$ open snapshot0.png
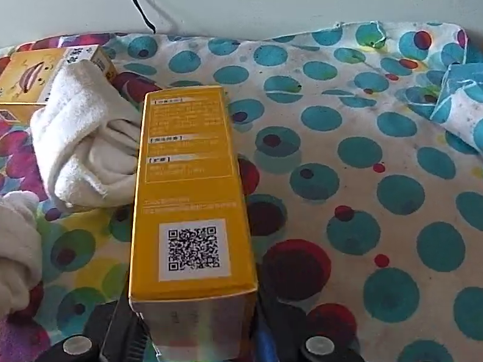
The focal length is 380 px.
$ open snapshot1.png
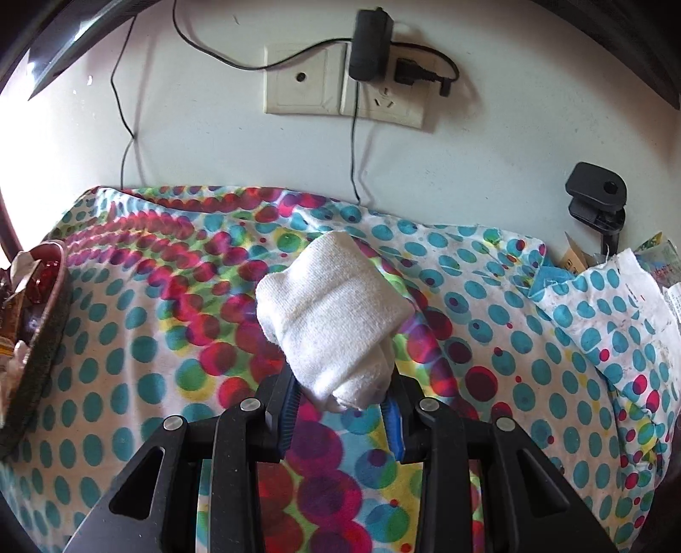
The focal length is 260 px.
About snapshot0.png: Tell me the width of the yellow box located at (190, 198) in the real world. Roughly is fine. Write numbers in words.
three centimetres
